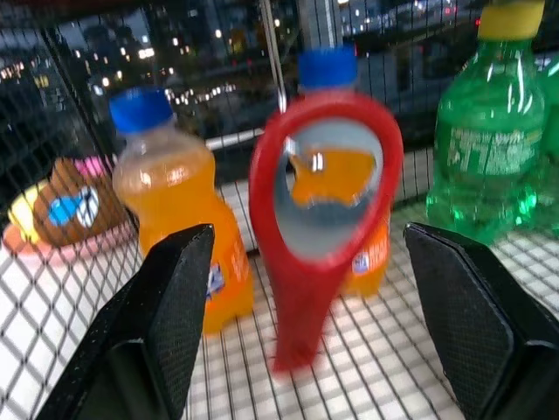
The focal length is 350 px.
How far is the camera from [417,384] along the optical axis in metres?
0.190

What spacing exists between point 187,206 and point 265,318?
0.110 metres

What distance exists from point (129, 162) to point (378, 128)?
14.0cm

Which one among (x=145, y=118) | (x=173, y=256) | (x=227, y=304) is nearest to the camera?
(x=173, y=256)

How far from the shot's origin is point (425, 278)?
0.092 meters

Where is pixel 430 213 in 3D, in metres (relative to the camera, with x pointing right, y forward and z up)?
(0.119, 0.280, -0.004)

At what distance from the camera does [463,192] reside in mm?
235

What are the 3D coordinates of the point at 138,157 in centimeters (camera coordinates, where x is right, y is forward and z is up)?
(-7.4, 17.8, 2.6)

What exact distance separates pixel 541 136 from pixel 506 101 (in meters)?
0.031

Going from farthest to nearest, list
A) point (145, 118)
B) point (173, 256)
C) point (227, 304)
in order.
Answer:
point (227, 304)
point (145, 118)
point (173, 256)

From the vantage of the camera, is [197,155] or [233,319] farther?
[233,319]

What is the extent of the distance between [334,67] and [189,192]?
0.096 m

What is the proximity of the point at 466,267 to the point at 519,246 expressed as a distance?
0.231 metres

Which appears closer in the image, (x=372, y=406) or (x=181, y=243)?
(x=181, y=243)

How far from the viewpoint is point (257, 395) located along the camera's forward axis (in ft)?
0.663

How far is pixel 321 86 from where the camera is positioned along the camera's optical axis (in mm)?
168

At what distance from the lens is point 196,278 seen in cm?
8.7

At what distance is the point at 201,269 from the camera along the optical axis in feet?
0.303

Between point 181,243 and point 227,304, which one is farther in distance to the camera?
point 227,304

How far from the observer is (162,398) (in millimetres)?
64

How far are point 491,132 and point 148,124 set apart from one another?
189 millimetres

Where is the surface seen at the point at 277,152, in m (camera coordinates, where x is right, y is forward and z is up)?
(-0.001, 0.077, 0.012)

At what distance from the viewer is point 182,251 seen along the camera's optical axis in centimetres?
7.9
